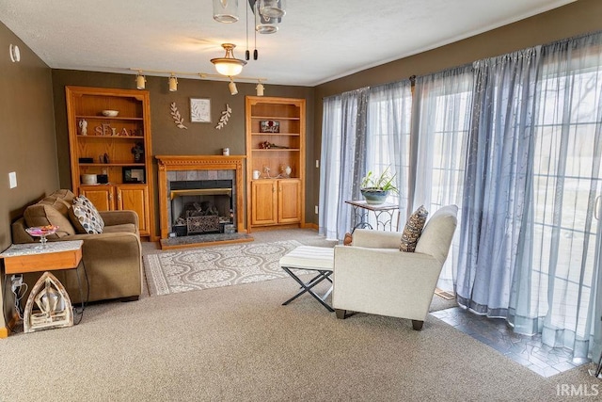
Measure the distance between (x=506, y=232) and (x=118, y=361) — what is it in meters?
3.08

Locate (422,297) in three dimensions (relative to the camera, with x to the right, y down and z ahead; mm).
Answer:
(934, 735, 2986)

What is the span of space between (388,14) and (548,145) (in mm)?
1578

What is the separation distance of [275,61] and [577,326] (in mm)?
4060

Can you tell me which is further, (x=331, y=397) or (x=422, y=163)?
(x=422, y=163)

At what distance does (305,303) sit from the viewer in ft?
11.8

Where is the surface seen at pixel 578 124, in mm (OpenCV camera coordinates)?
(1905, -524, 2680)

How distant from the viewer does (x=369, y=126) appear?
5066 mm

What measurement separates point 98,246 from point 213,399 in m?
1.98

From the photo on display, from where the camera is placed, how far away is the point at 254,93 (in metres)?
6.46

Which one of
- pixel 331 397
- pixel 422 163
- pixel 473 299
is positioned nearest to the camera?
pixel 331 397

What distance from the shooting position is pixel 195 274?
443cm

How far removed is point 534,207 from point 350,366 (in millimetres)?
1830

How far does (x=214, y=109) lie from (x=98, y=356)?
4374mm

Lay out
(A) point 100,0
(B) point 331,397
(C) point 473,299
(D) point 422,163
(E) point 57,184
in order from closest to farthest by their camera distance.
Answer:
(B) point 331,397 → (A) point 100,0 → (C) point 473,299 → (D) point 422,163 → (E) point 57,184

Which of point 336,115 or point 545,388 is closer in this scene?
point 545,388

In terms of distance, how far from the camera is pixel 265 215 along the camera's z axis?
22.1 ft

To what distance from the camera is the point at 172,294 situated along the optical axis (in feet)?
12.6

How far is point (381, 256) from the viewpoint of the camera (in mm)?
3020

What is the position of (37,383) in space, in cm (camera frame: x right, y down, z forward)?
(-161, 111, 238)

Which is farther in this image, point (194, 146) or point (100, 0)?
point (194, 146)

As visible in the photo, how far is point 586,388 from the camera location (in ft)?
7.66

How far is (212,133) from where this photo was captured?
6.30 m
